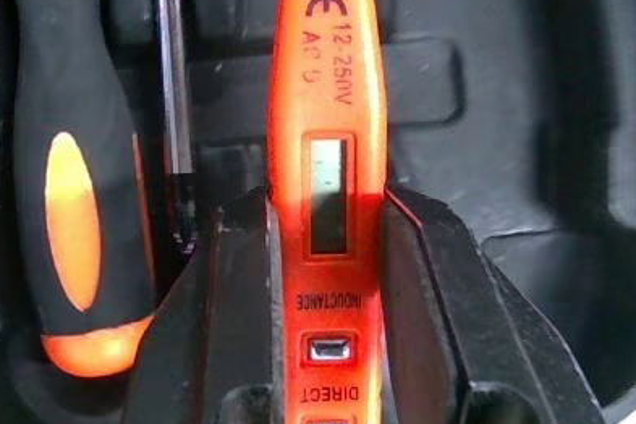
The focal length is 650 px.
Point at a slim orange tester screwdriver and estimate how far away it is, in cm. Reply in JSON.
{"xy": [319, 75], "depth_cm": 9.0}
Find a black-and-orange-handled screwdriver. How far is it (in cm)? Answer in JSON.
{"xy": [78, 222], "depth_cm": 11.3}
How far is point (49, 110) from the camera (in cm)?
11.5
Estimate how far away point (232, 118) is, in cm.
12.7
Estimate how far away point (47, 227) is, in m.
0.113
